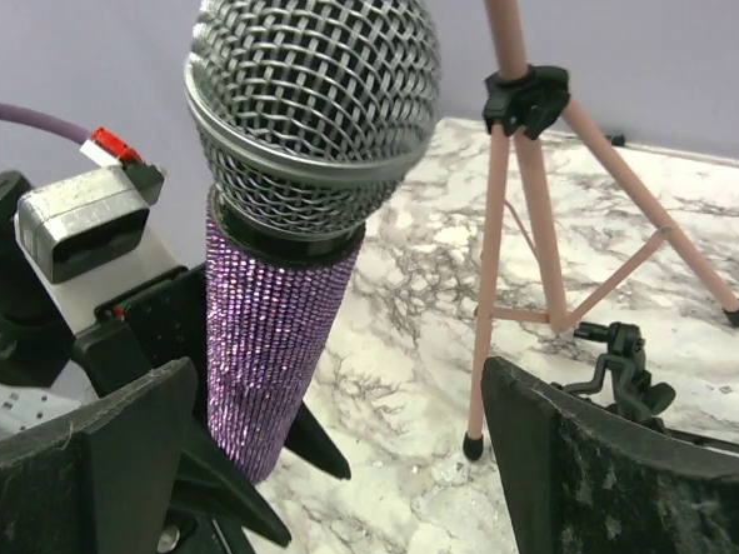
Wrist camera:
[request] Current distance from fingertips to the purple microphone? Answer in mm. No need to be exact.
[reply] 87 mm
